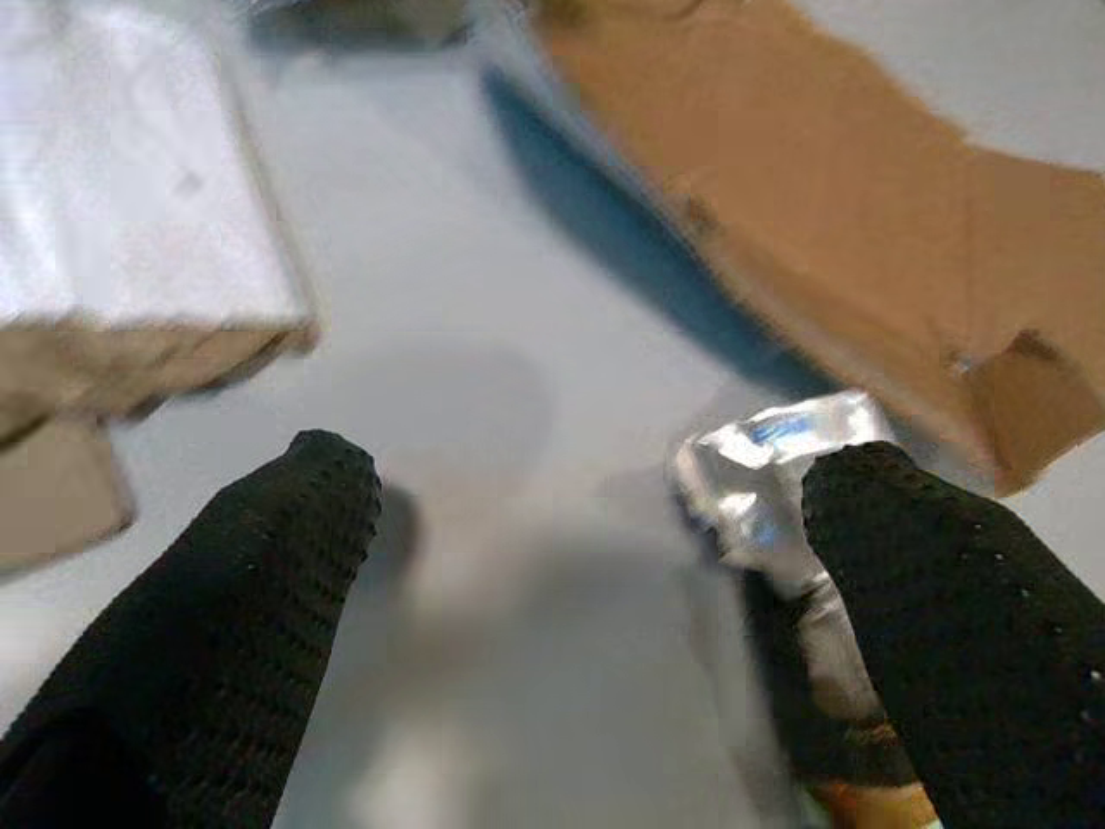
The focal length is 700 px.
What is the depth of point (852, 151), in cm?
20.5
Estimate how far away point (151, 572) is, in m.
0.065
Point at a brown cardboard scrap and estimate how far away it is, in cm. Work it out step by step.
Location: (63, 493)
Endpoints: (33, 429), (70, 551)
Span in the image = √((70 − 33)² + (551 − 429)²) = 127 px
True span ≈ 2.0 cm
Distance from the camera = focal length × true span / span in the image = 700 × 2.0 / 127 = 11.0 cm
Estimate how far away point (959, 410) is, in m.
0.165
